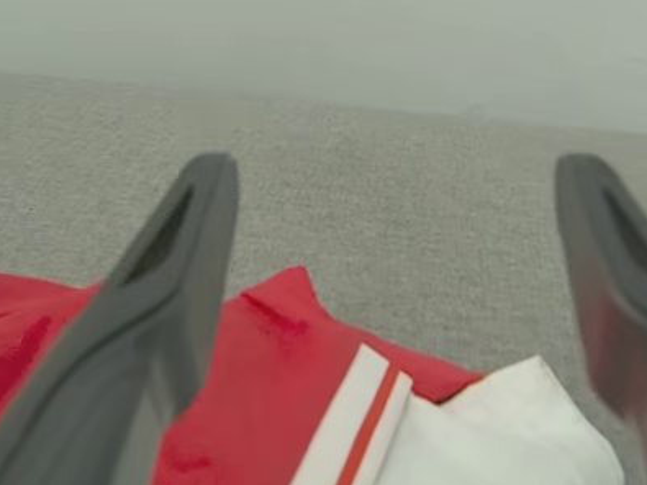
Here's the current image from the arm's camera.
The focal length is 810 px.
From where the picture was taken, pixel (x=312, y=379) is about 222 mm away.
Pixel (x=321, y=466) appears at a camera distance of 197 mm.
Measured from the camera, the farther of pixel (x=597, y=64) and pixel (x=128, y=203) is pixel (x=597, y=64).
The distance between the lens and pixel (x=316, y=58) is 619 mm.
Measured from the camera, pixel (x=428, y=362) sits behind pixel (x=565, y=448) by 42 mm.
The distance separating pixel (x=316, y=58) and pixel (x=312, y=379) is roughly 437 mm.
